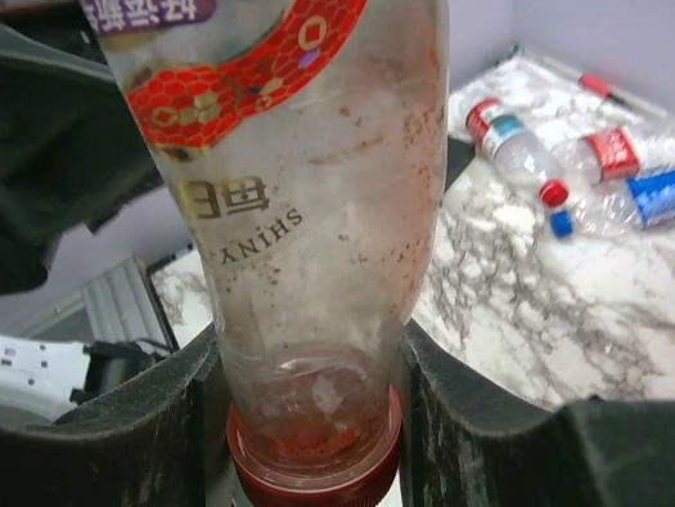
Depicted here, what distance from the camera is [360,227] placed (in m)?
0.087

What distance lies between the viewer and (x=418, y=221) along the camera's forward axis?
0.306 ft

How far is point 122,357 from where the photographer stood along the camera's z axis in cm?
50.7

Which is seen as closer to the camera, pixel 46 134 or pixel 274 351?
pixel 274 351

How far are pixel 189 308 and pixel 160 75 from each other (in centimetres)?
66.2

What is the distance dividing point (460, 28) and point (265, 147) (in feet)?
2.802

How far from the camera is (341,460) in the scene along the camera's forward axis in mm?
115

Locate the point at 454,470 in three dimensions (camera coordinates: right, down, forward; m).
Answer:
(0.015, 0.027, 0.063)

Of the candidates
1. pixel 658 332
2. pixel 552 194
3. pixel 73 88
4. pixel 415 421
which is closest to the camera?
pixel 415 421

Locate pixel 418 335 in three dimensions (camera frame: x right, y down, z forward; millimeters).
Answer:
(19, 19, 117)

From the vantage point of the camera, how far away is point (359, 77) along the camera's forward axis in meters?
0.072

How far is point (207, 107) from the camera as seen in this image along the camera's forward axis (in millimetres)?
67

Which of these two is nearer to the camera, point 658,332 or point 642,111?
point 658,332

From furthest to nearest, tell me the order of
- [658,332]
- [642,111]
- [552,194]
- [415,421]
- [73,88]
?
1. [642,111]
2. [552,194]
3. [658,332]
4. [73,88]
5. [415,421]

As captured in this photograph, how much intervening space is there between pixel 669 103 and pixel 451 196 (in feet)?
1.090

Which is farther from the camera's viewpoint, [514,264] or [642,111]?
[642,111]

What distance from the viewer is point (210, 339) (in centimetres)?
11.7

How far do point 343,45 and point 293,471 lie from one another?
91mm

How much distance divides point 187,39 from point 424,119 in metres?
0.039

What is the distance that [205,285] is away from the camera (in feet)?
2.333

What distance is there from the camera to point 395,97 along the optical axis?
0.253 ft

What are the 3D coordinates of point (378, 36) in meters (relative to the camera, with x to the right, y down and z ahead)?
(0.006, -0.030, 0.070)

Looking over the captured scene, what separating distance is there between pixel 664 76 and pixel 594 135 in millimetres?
156
